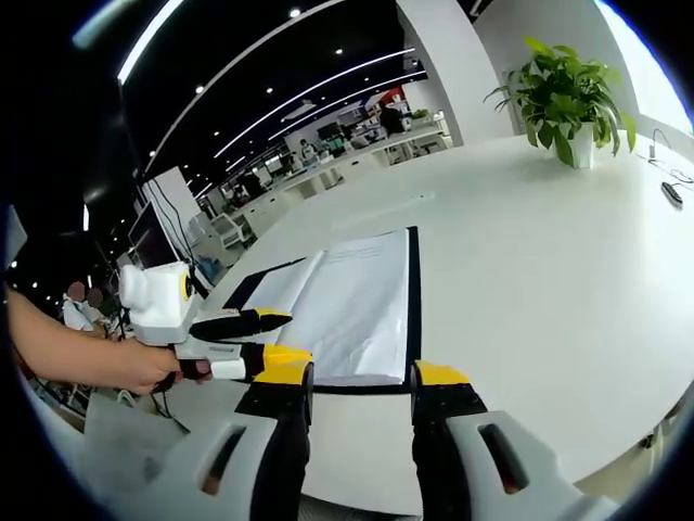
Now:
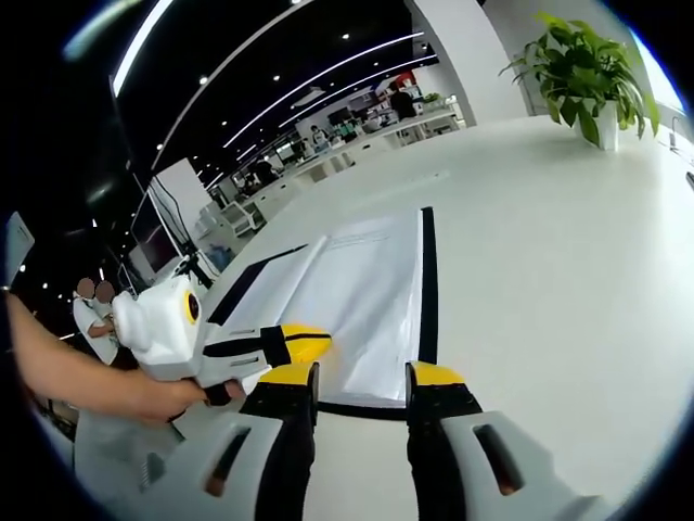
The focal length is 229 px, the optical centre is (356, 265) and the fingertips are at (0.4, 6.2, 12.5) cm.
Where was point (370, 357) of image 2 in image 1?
[368, 350]
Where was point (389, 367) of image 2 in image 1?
[387, 357]
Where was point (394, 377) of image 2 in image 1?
[391, 364]
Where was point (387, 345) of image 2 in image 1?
[384, 340]
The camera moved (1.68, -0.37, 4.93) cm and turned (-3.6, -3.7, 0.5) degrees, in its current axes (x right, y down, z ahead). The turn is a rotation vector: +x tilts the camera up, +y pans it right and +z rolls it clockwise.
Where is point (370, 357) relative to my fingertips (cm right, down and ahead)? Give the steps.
In image 1: (368, 350)
Lens distortion: small
Corrected for the turn = (368, 350) rotated by (3.6, 3.7, -0.5) degrees = (383, 334)
Disparity in y = 334 - 357 = -23 px
Pixels from centre = 334 - 265 = 69 px
Depth = (focal length · move down - pixels from centre · move ahead) / disparity = (229 · (-0.37) - 69 · 4.93) / (-23) = (-84.73 - 340.17) / (-23) = -424.9 / (-23) = 18.5 cm
Right of the camera ≈ 1.2 cm
Down from the camera ≈ 7.9 cm
From the fingertips = (right, down, depth) - fingertips = (1.2, 7.9, 18.5) - (0.4, 6.2, 12.5) = (0.8, 1.7, 6.0) cm
Between the fingers? no
